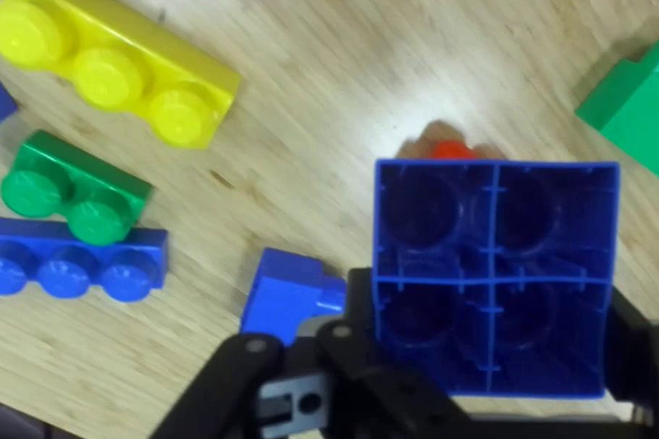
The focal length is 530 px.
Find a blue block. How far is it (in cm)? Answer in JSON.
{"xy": [506, 341], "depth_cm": 15.8}
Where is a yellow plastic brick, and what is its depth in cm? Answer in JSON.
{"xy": [65, 31], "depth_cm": 21.4}
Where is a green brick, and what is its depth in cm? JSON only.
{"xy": [61, 181], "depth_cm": 27.2}
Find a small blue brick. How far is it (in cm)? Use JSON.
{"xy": [293, 295], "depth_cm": 32.3}
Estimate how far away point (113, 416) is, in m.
0.41
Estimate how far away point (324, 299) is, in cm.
33.1
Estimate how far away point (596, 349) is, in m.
0.14
